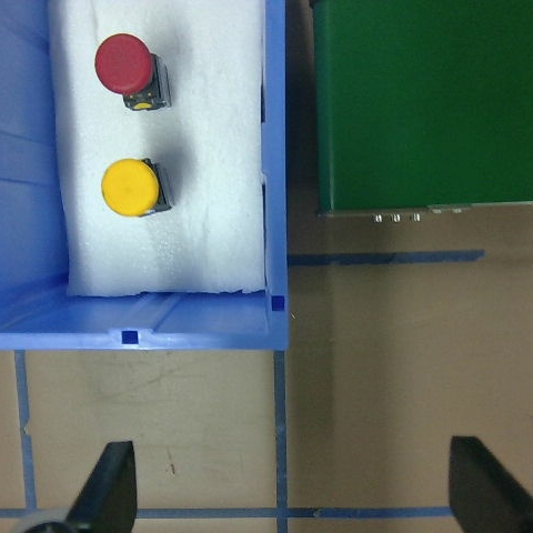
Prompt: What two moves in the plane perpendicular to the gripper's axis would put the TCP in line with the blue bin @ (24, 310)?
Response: The sideways and vertical offset from the gripper's axis to the blue bin is 17.6 centimetres to the left and 0.3 centimetres up.

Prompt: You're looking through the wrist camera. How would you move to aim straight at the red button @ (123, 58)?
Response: To line the gripper up with the red button @ (123, 58), it should move 9.6 centimetres to the left and 17.4 centimetres up.

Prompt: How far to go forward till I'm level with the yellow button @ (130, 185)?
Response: For the fingertips to be even with the yellow button @ (130, 185), the arm must advance 19.8 centimetres.

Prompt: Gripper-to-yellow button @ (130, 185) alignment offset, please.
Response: For the TCP to aim directly at the yellow button @ (130, 185), the required in-plane correction is 9.4 centimetres to the left and 9.1 centimetres up.

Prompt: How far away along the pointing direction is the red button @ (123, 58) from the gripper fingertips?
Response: The approach depth from the fingertips to the red button @ (123, 58) is about 19.7 centimetres.

